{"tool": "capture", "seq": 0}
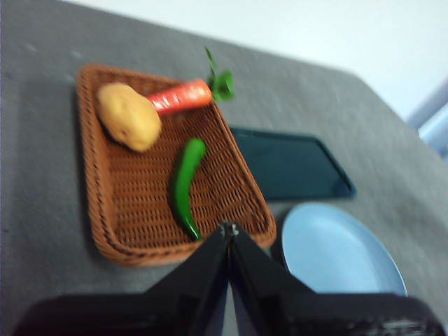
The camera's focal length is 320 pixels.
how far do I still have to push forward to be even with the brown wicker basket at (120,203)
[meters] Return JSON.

{"value_m": 0.205}

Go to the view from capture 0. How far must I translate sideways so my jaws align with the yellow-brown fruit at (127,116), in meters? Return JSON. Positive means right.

{"right_m": -0.120}

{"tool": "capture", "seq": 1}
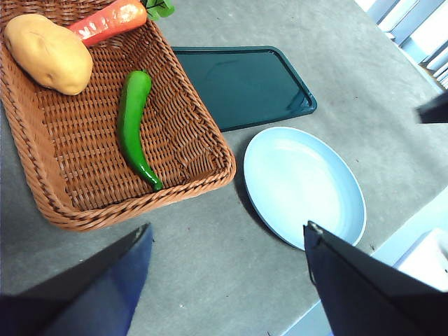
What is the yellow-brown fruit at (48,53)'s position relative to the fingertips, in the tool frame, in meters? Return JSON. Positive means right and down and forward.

{"right_m": -0.181, "down_m": -0.068, "forward_m": 0.225}

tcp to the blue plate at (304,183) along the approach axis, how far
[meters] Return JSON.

{"value_m": 0.316}

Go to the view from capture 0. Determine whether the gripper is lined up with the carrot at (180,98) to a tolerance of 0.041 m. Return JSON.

{"value": false}

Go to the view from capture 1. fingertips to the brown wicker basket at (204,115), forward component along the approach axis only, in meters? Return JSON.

{"value_m": 0.256}

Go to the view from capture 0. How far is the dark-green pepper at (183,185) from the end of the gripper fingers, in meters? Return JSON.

{"value_m": 0.258}

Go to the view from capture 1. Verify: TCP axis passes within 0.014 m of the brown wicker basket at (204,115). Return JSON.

{"value": false}

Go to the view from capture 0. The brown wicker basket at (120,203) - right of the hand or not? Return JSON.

{"value": false}

